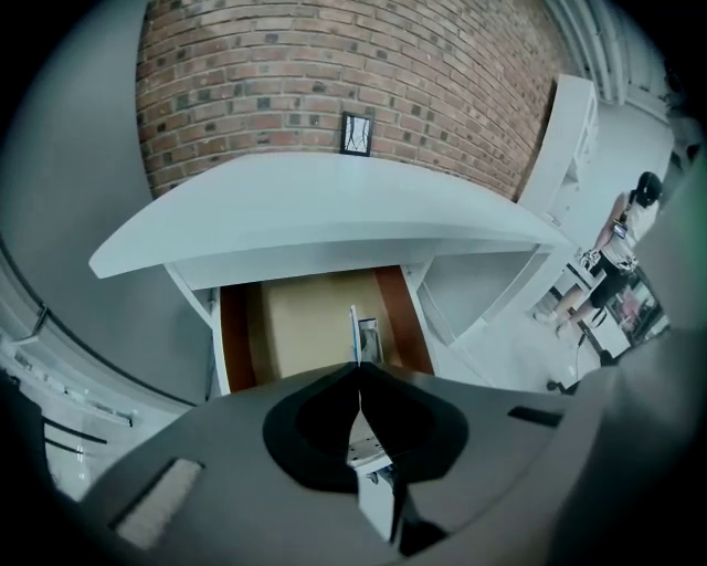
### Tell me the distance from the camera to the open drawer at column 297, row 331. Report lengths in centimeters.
The open drawer at column 297, row 331 sits about 29.9 centimeters away.

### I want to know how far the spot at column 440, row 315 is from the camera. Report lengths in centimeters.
Depth: 83.5 centimeters.

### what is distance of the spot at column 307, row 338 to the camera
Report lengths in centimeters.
Depth: 29.8 centimeters.

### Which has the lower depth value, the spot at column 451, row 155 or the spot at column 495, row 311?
The spot at column 451, row 155 is closer.

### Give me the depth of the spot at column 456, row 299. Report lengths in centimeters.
72.8 centimeters or so.

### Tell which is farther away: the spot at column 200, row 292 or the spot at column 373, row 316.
The more distant is the spot at column 373, row 316.

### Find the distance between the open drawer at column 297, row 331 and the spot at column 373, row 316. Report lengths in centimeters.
They're about 15.5 centimeters apart.

